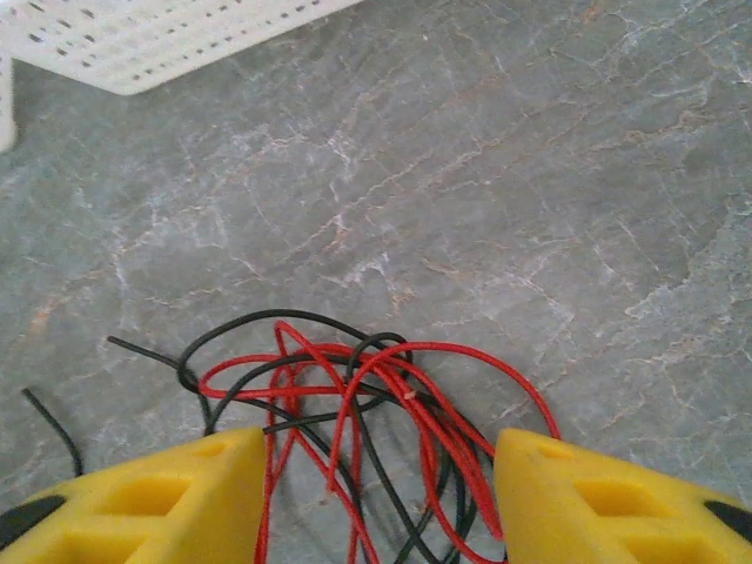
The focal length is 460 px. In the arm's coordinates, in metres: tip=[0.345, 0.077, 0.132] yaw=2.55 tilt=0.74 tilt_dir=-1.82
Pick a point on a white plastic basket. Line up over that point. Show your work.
White plastic basket: pixel (123, 47)
Where the gripper would land: (456, 419)
Offset right in the image: about -0.153 m
Offset up in the image: about 0.181 m
Image right, in the arm's axes = (cos(yaw), sin(yaw)) = (cos(2.55), sin(2.55)) = (-0.830, 0.558)
Image up, in the arm's axes = (-sin(yaw), cos(yaw)) = (-0.558, -0.830)
Move = offset right * image right + offset up * image up = -0.153 * (-0.830, 0.558) + 0.181 * (-0.558, -0.830) = (0.026, -0.236) m
New position = tip + move = (0.345, 0.077) + (0.026, -0.236) = (0.371, -0.159) m
Length of the move = sqrt(0.026^2 + (-0.236)^2) = 0.237 m
Lined up to begin with (within 0.02 m)? 0.237 >= 0.02, so no
